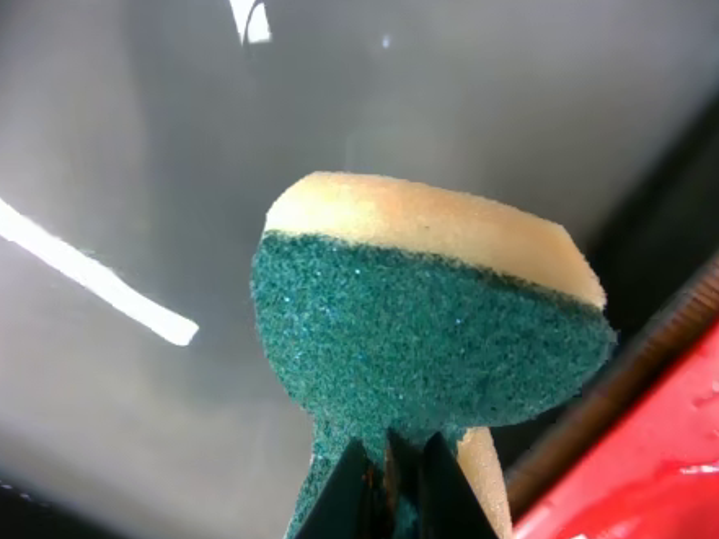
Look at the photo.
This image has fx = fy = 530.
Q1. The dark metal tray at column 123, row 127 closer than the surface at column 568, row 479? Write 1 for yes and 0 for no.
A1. 1

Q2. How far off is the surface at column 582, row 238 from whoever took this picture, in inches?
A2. about 5.8 inches

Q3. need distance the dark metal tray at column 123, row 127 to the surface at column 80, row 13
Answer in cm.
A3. about 2.9 centimetres

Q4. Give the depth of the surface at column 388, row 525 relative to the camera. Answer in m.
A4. about 0.078 metres

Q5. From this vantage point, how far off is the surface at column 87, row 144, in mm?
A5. about 151 millimetres

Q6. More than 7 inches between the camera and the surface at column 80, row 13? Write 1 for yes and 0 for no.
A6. 0

